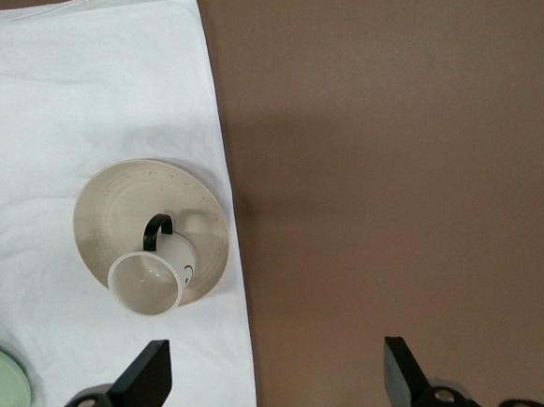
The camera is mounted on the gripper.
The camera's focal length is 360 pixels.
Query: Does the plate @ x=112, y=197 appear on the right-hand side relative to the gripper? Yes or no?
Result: no
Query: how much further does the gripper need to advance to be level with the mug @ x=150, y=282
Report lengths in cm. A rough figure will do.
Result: 38 cm
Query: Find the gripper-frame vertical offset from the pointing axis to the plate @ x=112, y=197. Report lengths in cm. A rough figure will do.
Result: 4 cm up
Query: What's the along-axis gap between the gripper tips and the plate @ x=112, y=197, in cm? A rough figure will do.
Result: 36 cm
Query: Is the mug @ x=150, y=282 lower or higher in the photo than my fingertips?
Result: higher
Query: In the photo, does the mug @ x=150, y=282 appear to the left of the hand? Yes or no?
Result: yes
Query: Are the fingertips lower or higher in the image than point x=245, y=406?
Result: higher
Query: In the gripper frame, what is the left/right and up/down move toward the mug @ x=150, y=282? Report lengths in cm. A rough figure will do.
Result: 22 cm left, 9 cm down
